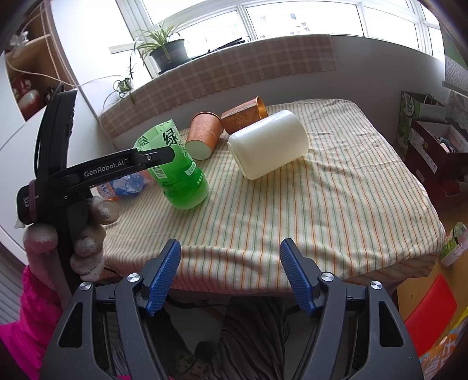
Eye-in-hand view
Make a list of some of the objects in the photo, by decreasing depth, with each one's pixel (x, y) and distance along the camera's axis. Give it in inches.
- orange paper cup: [239, 117]; 12.8 in
- orange paper cup: [206, 129]; 12.7 in
- white plastic container: [258, 149]; 8.4 in

